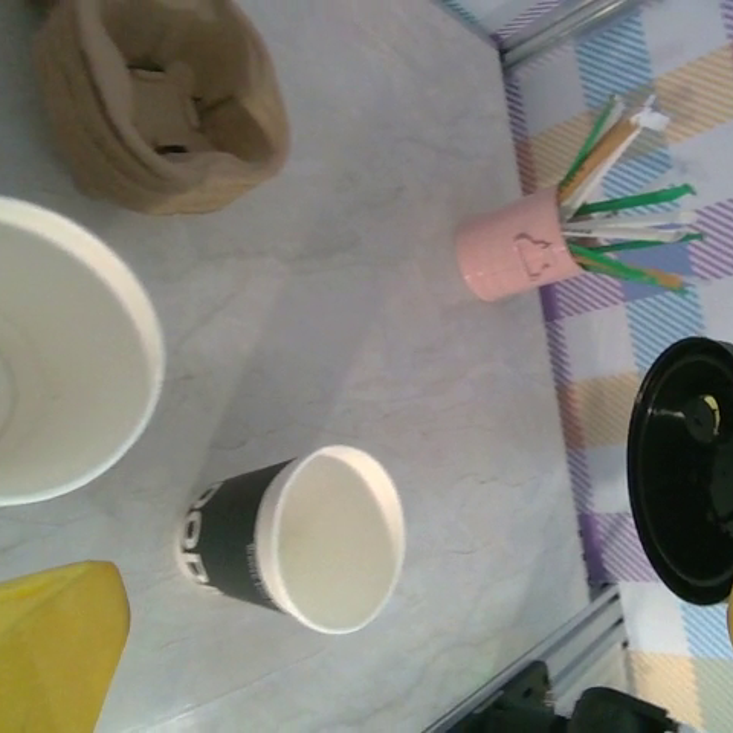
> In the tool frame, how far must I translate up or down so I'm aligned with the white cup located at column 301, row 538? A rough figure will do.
Down 14 centimeters.
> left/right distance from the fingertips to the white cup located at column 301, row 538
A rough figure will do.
Left 6 centimeters.
